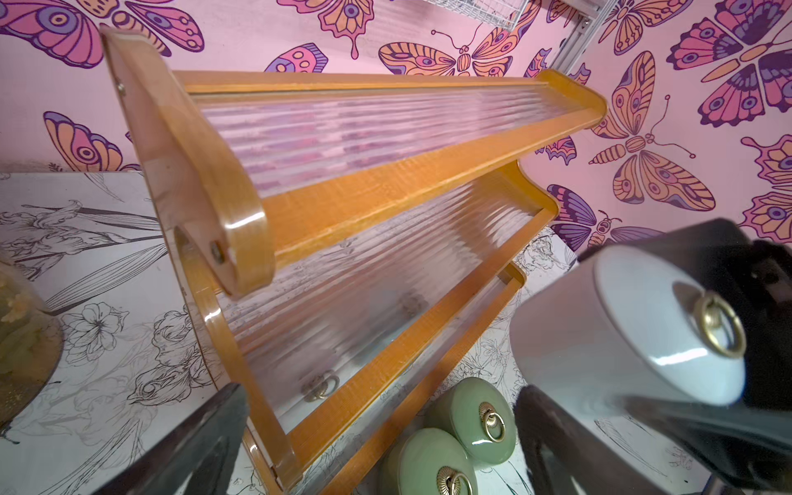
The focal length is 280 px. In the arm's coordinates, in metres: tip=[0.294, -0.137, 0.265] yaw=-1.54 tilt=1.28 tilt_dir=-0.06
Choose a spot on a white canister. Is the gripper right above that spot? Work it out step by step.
White canister: at (625, 328)
Where the gripper would land: (303, 494)
Error right in the picture ≈ 0.107 m
Error up in the picture ≈ 0.030 m
Picture right, in the arm's axes = (cos(yaw), sin(yaw)) = (cos(-1.54), sin(-1.54)) = (0.031, -1.000)
Picture up, in the arm's axes = (-sin(yaw), cos(yaw)) = (1.000, 0.031)
Move = error right × picture right + error up × picture up = 0.107 × (0.031, -1.000) + 0.030 × (1.000, 0.031) = (0.033, -0.106) m
Target = tip + move = (0.294, -0.137) + (0.033, -0.106) = (0.327, -0.243) m
Length of the move = √(0.033² + (-0.106)²) = 0.111 m
Lined up (within 0.02 m)? 0.111 ≥ 0.02, so no
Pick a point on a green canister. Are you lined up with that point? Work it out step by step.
Green canister: at (471, 411)
Where the gripper would land: (303, 494)
Error right in the picture ≈ 0.152 m
Error up in the picture ≈ 0.058 m
Picture right, in the arm's axes = (cos(yaw), sin(yaw)) = (cos(-1.54), sin(-1.54)) = (0.031, -1.000)
Picture up, in the arm's axes = (-sin(yaw), cos(yaw)) = (1.000, 0.031)
Move = error right × picture right + error up × picture up = 0.152 × (0.031, -1.000) + 0.058 × (1.000, 0.031) = (0.063, -0.150) m
Target = tip + move = (0.294, -0.137) + (0.063, -0.150) = (0.357, -0.287) m
Length of the move = √(0.063² + (-0.150)²) = 0.163 m
Lined up (within 0.02 m)? 0.163 ≥ 0.02, so no
